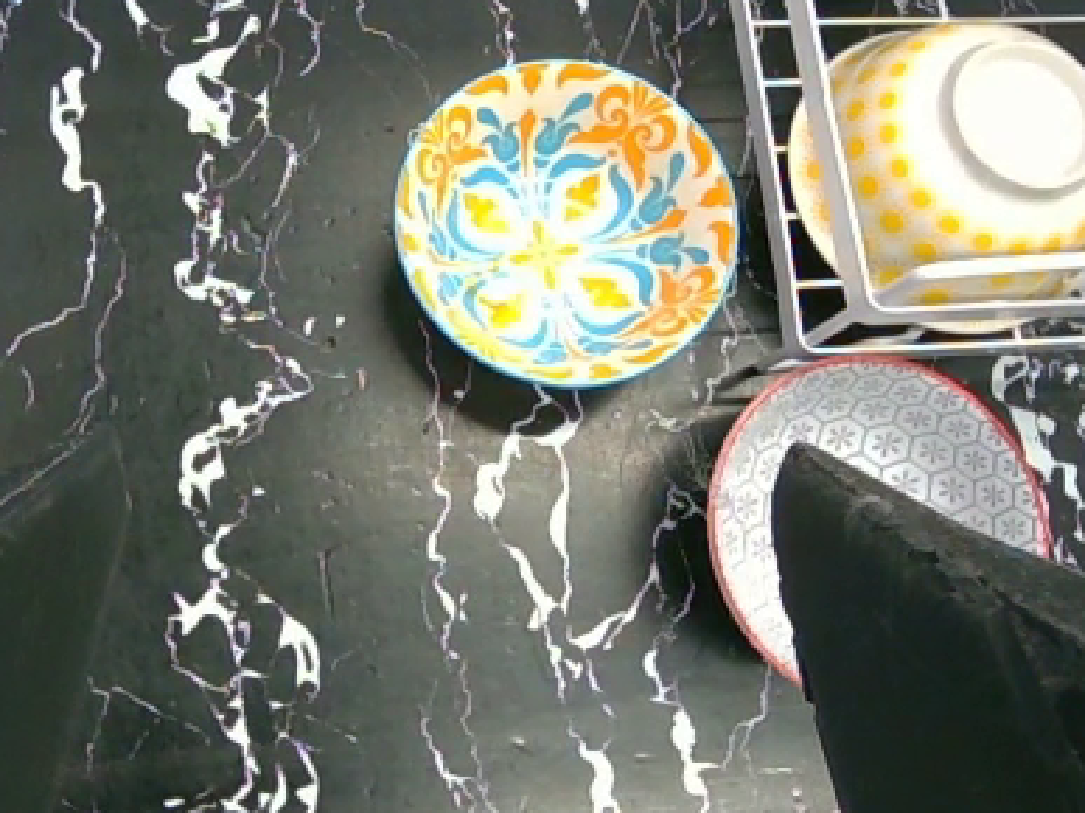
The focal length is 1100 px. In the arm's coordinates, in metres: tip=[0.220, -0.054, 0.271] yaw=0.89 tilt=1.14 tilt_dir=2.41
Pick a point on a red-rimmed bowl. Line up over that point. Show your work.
Red-rimmed bowl: at (895, 427)
Going straight down, the gripper lands at: (375, 560)
Error right in the image ≈ 0.186 m
Error up in the image ≈ 0.048 m
Image right, in the arm's axes = (cos(yaw), sin(yaw)) = (cos(0.89), sin(0.89)) = (0.629, 0.777)
Image up, in the arm's axes = (-sin(yaw), cos(yaw)) = (-0.777, 0.629)
Move = error right × image right + error up × image up = 0.186 × (0.629, 0.777) + 0.048 × (-0.777, 0.629) = (0.080, 0.175) m
Goal = tip + move = (0.220, -0.054) + (0.080, 0.175) = (0.300, 0.121) m
Distance to move = √(0.080² + 0.175²) = 0.192 m
Lined up already (within 0.02 m)? 0.192 ≥ 0.02, so no
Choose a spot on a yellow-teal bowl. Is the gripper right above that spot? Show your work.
Yellow-teal bowl: at (564, 220)
Going straight down, the gripper lands at: (375, 560)
Error right in the image ≈ 0.070 m
Error up in the image ≈ 0.130 m
Image right, in the arm's axes = (cos(yaw), sin(yaw)) = (cos(0.89), sin(0.89)) = (0.629, 0.777)
Image up, in the arm's axes = (-sin(yaw), cos(yaw)) = (-0.777, 0.629)
Move = error right × image right + error up × image up = 0.070 × (0.629, 0.777) + 0.130 × (-0.777, 0.629) = (-0.057, 0.136) m
Goal = tip + move = (0.220, -0.054) + (-0.057, 0.136) = (0.163, 0.082) m
Distance to move = √((-0.057)² + 0.136²) = 0.147 m
Lined up (within 0.02 m)? 0.147 ≥ 0.02, so no
